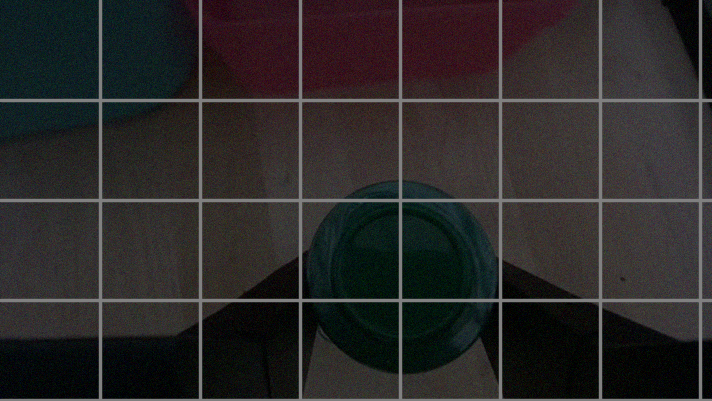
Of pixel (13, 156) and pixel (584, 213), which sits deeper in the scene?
pixel (584, 213)
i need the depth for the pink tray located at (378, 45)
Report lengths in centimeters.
16.9
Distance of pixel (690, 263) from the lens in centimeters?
21.3
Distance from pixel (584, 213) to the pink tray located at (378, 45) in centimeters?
15.6
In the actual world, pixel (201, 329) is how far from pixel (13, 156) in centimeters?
19.4
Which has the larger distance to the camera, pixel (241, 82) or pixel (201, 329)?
pixel (241, 82)
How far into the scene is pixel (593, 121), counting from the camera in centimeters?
22.9
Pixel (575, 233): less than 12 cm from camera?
no
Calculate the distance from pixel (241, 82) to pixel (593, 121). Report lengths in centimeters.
22.0
